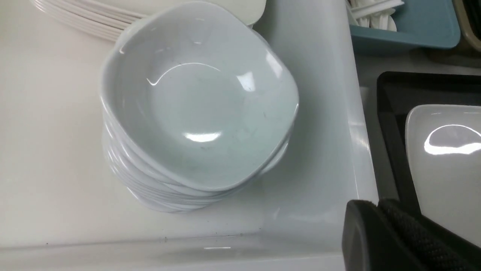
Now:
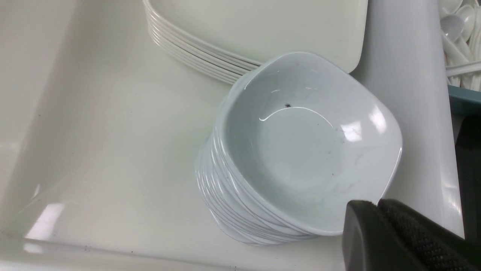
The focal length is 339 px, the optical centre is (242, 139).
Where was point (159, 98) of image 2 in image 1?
[53, 72]
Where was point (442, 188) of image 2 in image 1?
[350, 128]
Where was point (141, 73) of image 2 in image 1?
[28, 46]
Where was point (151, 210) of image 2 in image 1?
[62, 196]
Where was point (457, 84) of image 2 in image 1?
[366, 25]
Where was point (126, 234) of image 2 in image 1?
[37, 226]
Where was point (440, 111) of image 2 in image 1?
[343, 51]
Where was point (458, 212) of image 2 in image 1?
[366, 148]
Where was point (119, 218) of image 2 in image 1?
[26, 210]
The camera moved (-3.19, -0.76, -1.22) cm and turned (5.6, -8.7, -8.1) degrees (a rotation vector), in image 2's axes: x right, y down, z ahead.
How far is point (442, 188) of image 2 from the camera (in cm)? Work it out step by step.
Match in image 1: (350, 128)
Lens distortion: small
Without the rotation = (350, 128) rotated by (-5.6, 8.7, 8.1) degrees = (409, 182)
Disparity in x = 409 - 442 = -33 px
Pixels from centre = 409 - 242 = 167 px
Depth = (focal length · move right - pixels from centre · move ahead) / disparity = (339 · (-3.19) - 167 · (-1.22)) / (-33) = (-1081.41 - (-203.74)) / (-33) = -877.67 / (-33) = 26.6 cm
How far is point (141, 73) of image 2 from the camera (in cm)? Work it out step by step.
Match in image 1: (28, 46)
Lens distortion: small
Without the rotation = (28, 46) rotated by (-5.6, 8.7, 8.1) degrees = (109, 63)
Disparity in x = 109 - 141 = -32 px
Pixels from centre = 109 - 242 = -133 px
Depth = (focal length · move right - pixels from centre · move ahead) / disparity = (339 · (-3.19) - (-133) · (-1.22)) / (-32) = (-1081.41 - 162.26) / (-32) = -1243.67 / (-32) = 38.9 cm
